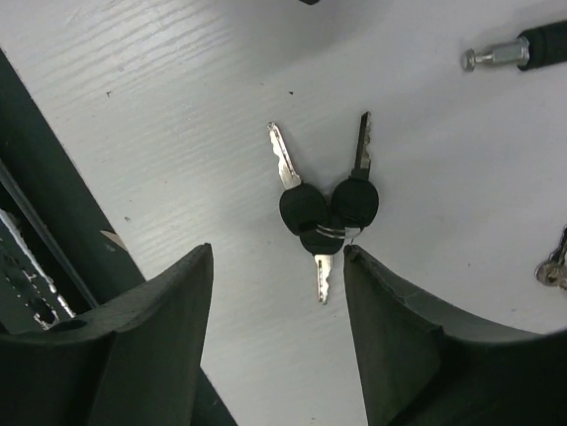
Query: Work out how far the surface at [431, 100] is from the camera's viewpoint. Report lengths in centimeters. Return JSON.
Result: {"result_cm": 17.1}
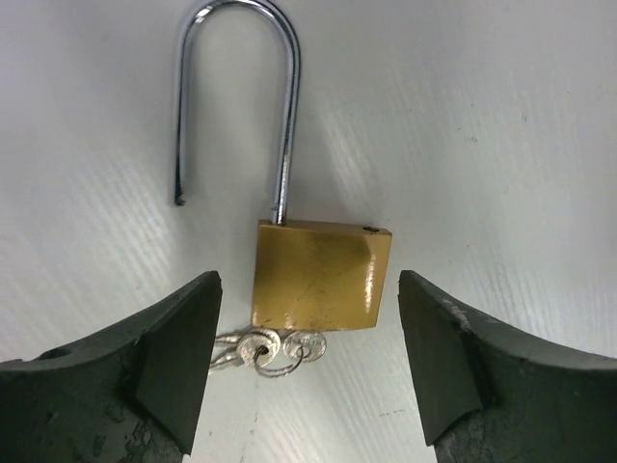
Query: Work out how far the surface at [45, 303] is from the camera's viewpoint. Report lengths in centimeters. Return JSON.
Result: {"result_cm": 15.1}
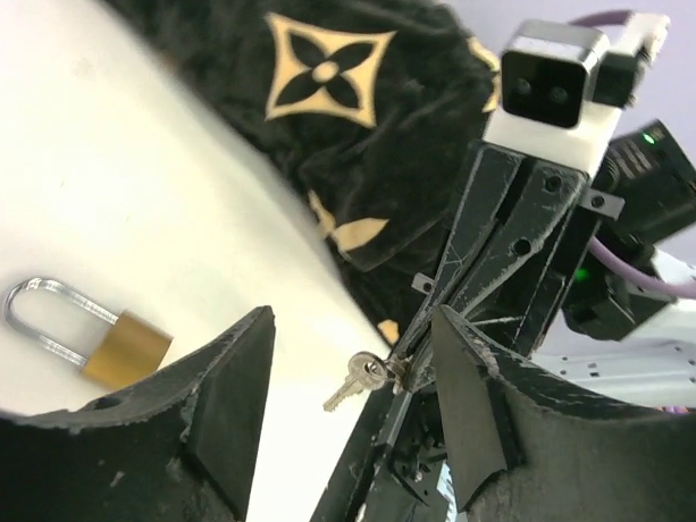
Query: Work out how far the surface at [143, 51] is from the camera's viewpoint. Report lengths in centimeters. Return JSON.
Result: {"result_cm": 52.0}
